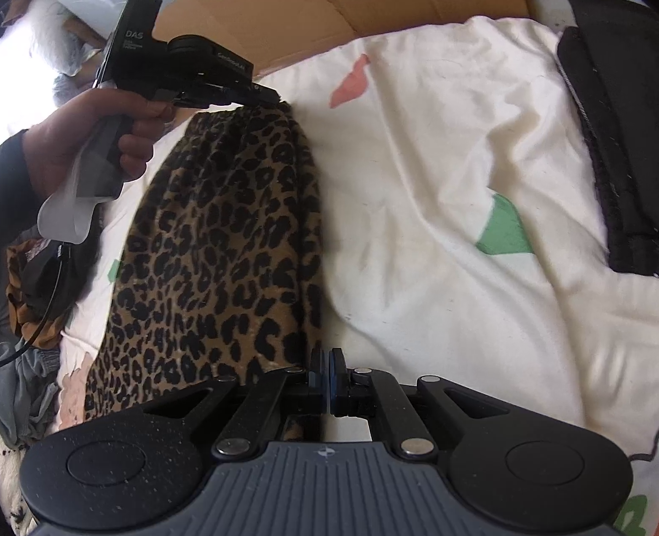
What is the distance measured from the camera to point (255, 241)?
24.2cm

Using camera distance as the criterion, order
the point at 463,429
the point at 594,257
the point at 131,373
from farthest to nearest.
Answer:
the point at 131,373 > the point at 594,257 > the point at 463,429

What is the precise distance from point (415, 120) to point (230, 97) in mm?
175

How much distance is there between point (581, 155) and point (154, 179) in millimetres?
442

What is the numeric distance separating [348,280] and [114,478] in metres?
0.178

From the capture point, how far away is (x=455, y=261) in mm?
169

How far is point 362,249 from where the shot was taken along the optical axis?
0.210m

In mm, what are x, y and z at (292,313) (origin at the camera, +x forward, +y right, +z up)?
(202, -24, -30)

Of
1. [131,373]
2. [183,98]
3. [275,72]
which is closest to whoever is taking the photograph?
[183,98]

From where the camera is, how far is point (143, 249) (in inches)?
13.01

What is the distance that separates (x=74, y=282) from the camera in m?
0.472

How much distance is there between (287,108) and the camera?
31.9 centimetres

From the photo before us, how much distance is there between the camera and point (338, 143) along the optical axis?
0.268m

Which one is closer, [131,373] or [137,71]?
[137,71]

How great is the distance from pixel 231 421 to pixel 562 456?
77 millimetres

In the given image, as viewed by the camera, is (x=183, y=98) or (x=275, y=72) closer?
(x=183, y=98)

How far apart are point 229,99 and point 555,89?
0.289 meters

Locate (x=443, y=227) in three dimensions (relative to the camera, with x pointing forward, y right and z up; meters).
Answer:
(0.172, 0.066, 0.024)

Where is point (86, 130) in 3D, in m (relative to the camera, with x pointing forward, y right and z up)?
(0.156, -0.171, 0.100)

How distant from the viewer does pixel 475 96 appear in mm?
208

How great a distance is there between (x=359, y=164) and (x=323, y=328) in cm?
13.4

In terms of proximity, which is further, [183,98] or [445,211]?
[183,98]

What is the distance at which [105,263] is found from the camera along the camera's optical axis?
1.559 ft
